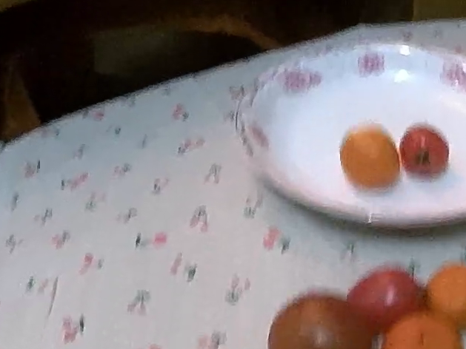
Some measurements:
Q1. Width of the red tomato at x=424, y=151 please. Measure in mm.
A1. 28 mm

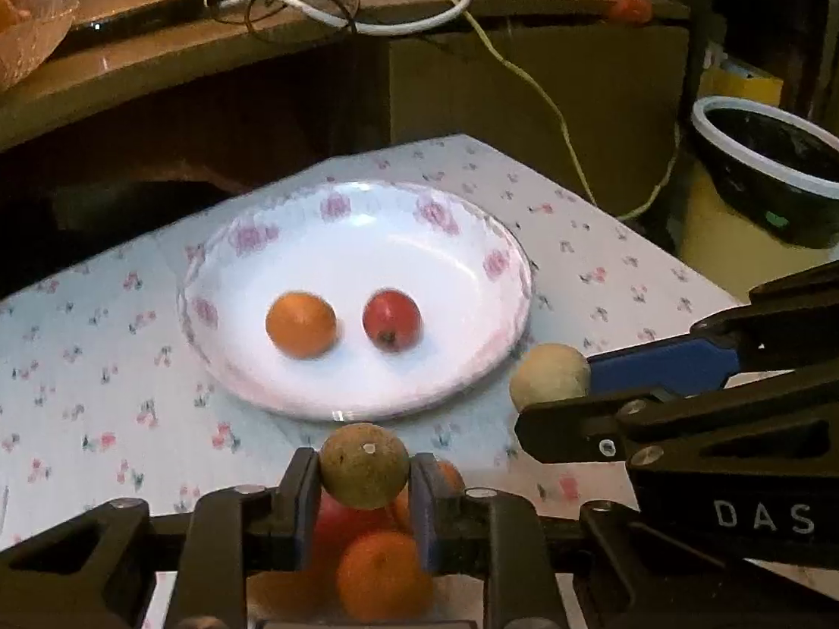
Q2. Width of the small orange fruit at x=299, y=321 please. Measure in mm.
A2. 35 mm

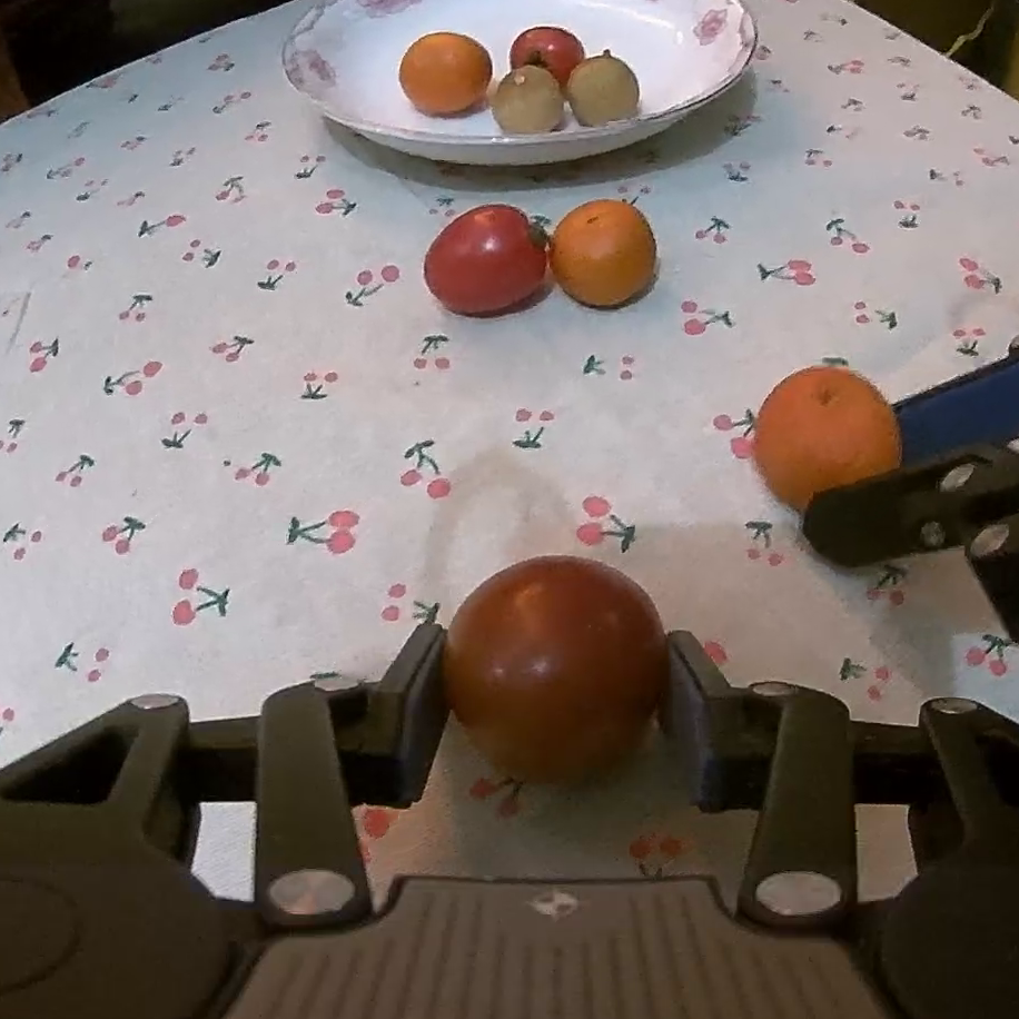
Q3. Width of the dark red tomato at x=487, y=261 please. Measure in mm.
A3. 34 mm

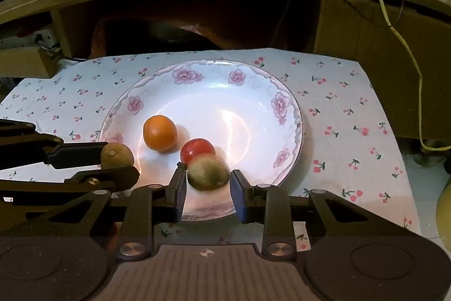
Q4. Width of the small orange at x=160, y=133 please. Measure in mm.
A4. 32 mm

